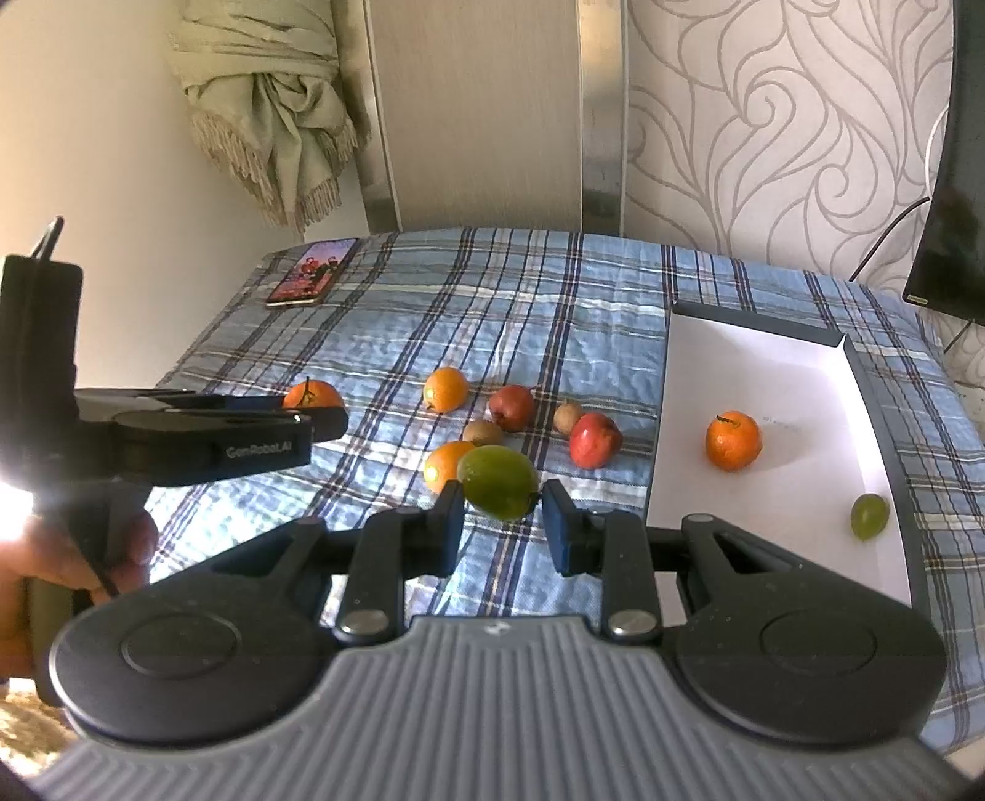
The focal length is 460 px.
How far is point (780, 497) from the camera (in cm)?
25.0
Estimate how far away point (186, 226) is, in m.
0.49
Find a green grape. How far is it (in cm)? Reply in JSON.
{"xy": [869, 517], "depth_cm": 20.3}
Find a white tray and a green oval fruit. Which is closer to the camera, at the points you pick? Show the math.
White tray: pixel (739, 351), depth ~ 35.6 cm
Green oval fruit: pixel (498, 482), depth ~ 14.4 cm
Depths: 14.4 < 35.6
Closer: green oval fruit
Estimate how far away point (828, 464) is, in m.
0.26
